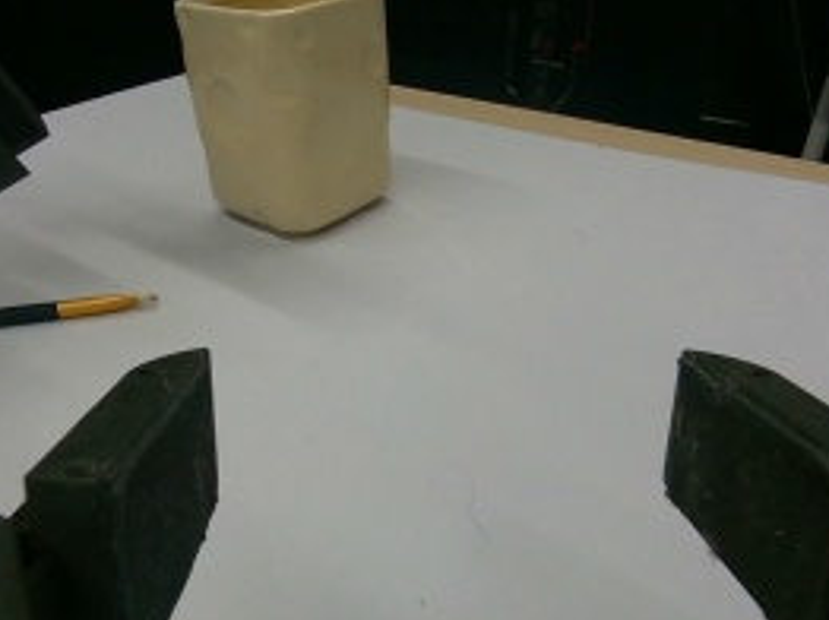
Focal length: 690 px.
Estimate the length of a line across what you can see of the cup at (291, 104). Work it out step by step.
Actual size ≈ 9.6 cm
Edges: (197, 122), (387, 87)
Apparent size = √((387 - 197)² + (122 - 87)²) = 193 px
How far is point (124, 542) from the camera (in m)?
0.068
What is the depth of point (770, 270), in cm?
30.4
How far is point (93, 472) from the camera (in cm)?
6.6
